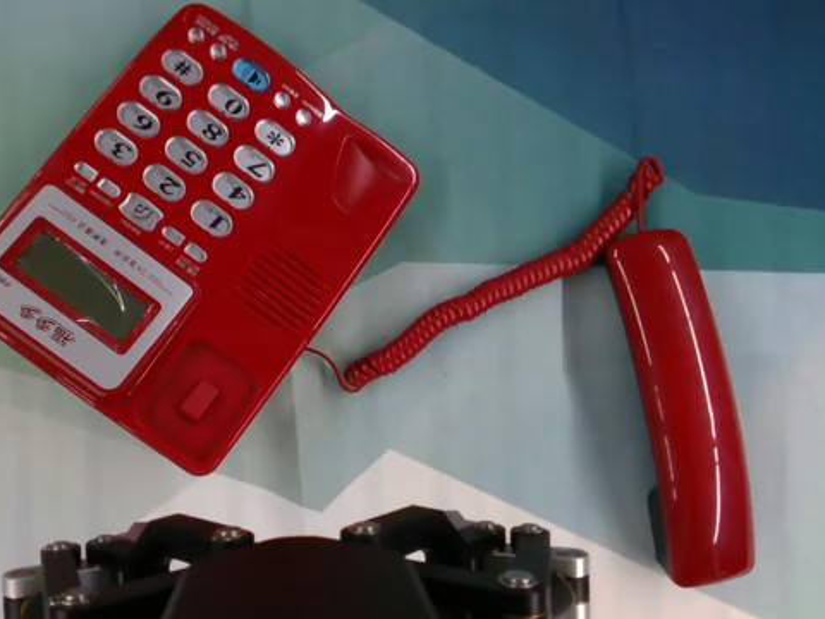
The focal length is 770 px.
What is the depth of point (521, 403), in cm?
44.6
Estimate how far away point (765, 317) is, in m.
0.45
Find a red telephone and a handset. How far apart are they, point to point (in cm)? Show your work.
Red telephone: pixel (164, 265), depth ≈ 39.2 cm
Handset: pixel (702, 521), depth ≈ 41.5 cm
Gap in the image plane ≈ 31.3 cm
Depth gap = 41.5 − 39.2 = 2.3 cm
Straight-line distance = √(gap in the image plane² + depth gap²) = √(31.3² + 2.3²) = 31.4 cm
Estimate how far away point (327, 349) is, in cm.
44.4
